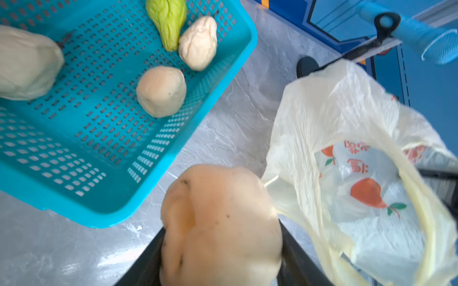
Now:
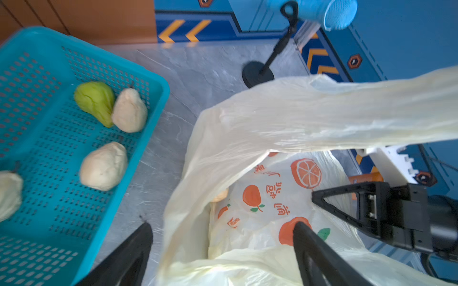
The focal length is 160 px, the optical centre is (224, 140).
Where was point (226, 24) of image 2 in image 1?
[302, 6]
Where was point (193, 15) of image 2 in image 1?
out of view
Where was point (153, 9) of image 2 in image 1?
out of view
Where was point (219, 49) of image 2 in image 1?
[285, 28]
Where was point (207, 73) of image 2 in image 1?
[269, 46]
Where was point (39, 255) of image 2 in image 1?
[66, 160]
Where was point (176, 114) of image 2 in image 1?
hidden
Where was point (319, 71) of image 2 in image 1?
hidden
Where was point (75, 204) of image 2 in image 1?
[111, 120]
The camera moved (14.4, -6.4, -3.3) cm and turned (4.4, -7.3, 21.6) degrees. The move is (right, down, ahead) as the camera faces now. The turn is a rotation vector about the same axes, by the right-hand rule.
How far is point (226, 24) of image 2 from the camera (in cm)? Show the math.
In image 1: (302, 6)
Lens distortion: small, but non-square pixels can throw off triangulation
Depth ≈ 52.6 cm
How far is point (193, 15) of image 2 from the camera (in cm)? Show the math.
In image 1: out of view, so can't triangulate
Depth ≈ 45.9 cm
